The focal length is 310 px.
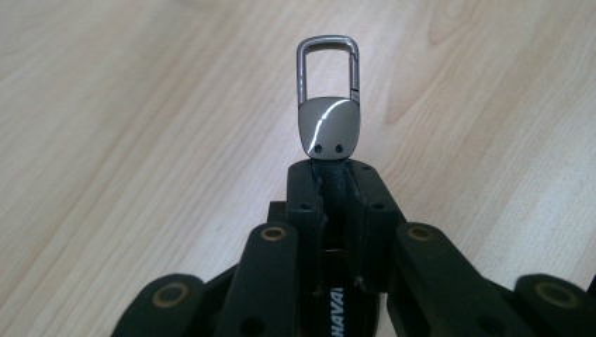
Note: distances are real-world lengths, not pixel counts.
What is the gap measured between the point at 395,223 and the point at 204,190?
0.421ft

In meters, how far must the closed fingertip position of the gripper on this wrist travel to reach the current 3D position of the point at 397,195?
0.071

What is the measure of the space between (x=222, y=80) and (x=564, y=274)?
215mm

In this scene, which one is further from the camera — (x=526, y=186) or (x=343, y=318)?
(x=526, y=186)

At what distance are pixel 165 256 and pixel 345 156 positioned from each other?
0.129 meters

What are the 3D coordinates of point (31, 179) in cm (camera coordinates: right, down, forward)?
(-16.6, 0.6, 18.8)

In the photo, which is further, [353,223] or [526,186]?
[526,186]

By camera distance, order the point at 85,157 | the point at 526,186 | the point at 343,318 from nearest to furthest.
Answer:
the point at 343,318 < the point at 526,186 < the point at 85,157

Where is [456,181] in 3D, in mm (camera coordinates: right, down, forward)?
(87, 7, 167)

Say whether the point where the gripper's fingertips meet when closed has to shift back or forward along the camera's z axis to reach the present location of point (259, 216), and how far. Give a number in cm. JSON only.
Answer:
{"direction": "forward", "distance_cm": 5.9}

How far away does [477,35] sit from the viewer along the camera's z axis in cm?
18.0

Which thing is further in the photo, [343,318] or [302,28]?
[302,28]

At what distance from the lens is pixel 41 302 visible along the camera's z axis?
0.175 m

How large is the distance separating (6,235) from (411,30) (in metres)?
0.275

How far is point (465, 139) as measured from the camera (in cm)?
17.0

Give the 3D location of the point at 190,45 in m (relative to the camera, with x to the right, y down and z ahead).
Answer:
(-0.069, -0.079, 0.194)

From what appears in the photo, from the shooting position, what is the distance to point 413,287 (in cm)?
6.1

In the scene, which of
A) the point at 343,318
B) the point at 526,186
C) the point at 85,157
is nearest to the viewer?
the point at 343,318

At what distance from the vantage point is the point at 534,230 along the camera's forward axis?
0.523 feet

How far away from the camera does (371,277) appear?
8.0cm

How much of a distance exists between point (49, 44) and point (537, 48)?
30.6cm

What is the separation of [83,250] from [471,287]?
202 millimetres

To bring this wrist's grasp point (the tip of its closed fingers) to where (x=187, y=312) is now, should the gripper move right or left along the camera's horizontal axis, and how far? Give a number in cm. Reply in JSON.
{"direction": "left", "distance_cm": 2.9}

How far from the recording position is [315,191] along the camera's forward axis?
0.091 meters

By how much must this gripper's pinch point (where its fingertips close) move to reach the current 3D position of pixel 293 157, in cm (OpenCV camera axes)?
(-1.3, -1.4, 6.3)

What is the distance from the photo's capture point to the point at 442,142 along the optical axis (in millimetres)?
171

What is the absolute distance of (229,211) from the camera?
0.175 m
